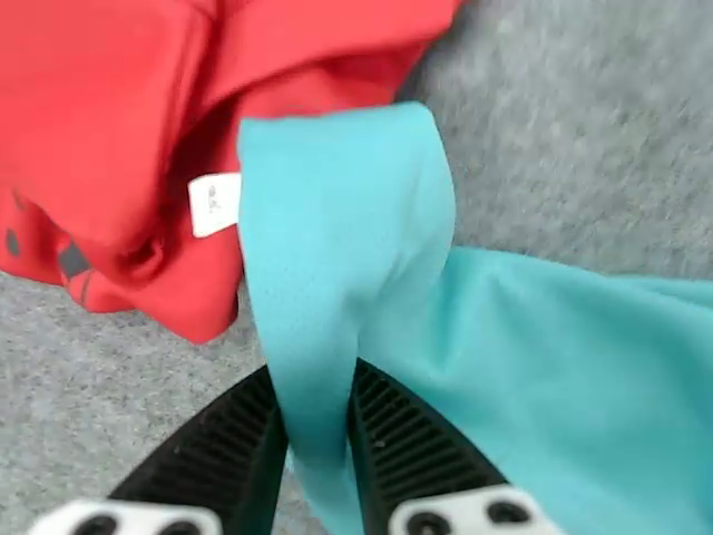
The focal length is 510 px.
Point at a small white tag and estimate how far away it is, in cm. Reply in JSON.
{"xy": [214, 194], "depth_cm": 13.1}
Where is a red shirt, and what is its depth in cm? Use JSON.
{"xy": [127, 95], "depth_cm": 11.2}
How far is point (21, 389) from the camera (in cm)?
19.1
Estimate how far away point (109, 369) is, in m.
0.189
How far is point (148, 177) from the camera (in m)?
0.115
